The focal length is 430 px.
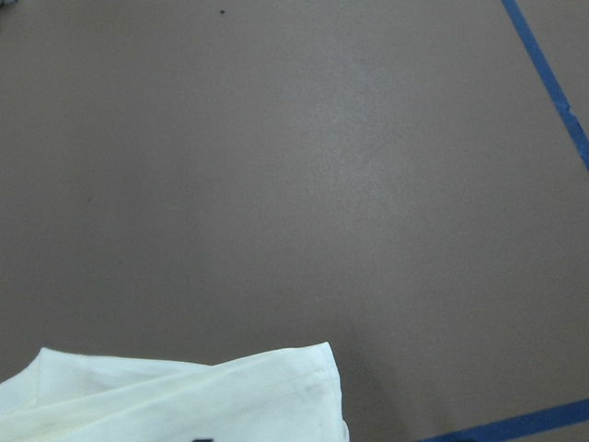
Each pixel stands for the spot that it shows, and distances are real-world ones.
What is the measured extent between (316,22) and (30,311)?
281mm

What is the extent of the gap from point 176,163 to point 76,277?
9.6cm

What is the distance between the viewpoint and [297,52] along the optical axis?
0.318 meters

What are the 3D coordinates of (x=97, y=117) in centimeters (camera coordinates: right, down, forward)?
(-14.3, -7.3, 30.6)

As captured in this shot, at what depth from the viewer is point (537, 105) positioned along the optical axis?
293 millimetres

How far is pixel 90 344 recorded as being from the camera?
0.251 metres

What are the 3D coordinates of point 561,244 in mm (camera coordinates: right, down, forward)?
(162, 15, 258)

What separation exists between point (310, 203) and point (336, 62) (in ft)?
0.372

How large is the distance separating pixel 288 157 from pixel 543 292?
0.176 metres

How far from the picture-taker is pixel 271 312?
253 millimetres

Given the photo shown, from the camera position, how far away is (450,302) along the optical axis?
250 mm

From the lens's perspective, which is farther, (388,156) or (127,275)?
(388,156)

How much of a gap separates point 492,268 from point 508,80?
0.457ft

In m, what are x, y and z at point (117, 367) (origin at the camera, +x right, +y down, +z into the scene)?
(-0.102, 0.085, 0.244)

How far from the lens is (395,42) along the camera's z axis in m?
0.317

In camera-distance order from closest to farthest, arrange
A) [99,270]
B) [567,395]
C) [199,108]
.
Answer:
1. [567,395]
2. [99,270]
3. [199,108]

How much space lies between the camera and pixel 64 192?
0.286 meters

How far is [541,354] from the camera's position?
0.778ft

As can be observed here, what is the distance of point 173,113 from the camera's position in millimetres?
304

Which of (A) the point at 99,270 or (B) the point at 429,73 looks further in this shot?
(B) the point at 429,73

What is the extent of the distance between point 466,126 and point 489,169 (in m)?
0.034

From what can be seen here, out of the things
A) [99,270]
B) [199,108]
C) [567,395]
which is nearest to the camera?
[567,395]

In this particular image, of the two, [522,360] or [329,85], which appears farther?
[329,85]
